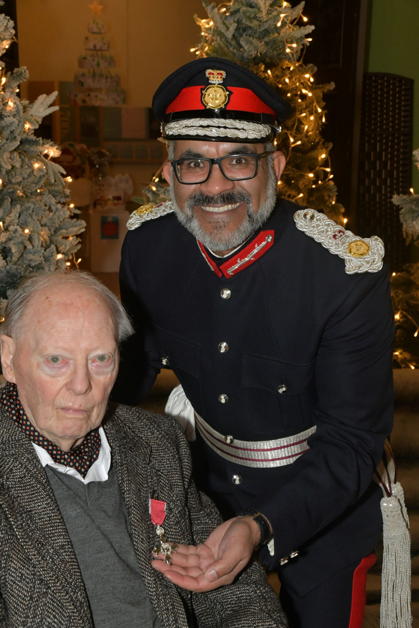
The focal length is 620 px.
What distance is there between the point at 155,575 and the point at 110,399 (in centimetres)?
67

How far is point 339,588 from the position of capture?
178 cm

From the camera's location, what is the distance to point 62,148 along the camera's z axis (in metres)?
6.83

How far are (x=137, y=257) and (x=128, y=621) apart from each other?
1.09 meters

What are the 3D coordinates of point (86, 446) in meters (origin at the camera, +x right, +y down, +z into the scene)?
(-0.30, 0.32, 1.51)

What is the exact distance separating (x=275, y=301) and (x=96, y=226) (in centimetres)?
614

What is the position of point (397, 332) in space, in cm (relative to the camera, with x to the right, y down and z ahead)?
(121, 12, 397)

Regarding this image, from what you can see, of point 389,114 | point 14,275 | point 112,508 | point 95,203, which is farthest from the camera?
point 95,203

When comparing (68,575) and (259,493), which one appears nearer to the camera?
(68,575)

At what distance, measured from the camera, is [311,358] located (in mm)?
1741

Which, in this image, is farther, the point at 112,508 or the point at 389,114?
the point at 389,114

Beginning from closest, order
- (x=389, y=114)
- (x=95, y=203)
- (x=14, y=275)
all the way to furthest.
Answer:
(x=14, y=275) < (x=389, y=114) < (x=95, y=203)

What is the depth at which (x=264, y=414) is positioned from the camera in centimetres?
180

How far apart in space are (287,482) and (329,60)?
13.1ft

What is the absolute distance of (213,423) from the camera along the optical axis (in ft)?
6.23

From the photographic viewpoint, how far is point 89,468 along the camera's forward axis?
1506mm

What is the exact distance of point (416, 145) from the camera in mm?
4871

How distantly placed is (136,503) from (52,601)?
1.03 ft

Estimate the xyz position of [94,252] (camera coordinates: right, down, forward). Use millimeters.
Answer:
(-1431, -767, 7691)

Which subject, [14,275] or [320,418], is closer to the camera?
[320,418]

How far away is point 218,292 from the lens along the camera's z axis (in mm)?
1803

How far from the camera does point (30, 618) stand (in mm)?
1231

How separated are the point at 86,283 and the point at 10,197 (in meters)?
1.72
